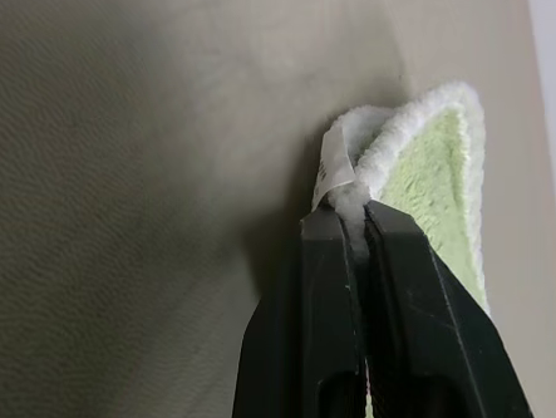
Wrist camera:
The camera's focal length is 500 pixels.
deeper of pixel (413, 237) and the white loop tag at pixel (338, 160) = The white loop tag at pixel (338, 160)
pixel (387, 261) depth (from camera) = 72 millimeters
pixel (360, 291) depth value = 79 millimeters
